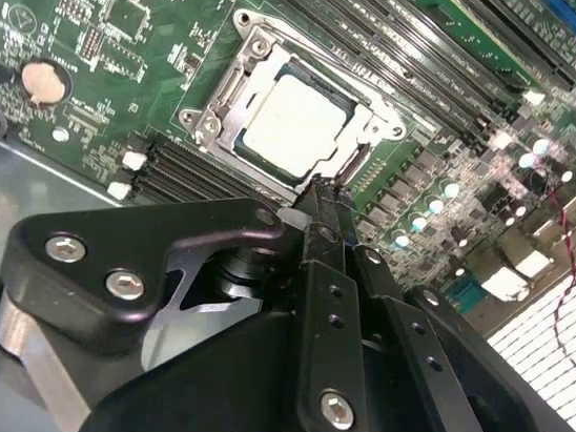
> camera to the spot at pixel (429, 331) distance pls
0.092 m
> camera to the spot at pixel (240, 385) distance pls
0.066 m
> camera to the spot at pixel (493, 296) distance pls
0.254 m
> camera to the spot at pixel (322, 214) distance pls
0.134 m
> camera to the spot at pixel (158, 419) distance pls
0.056 m
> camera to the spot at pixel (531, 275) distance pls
0.231 m
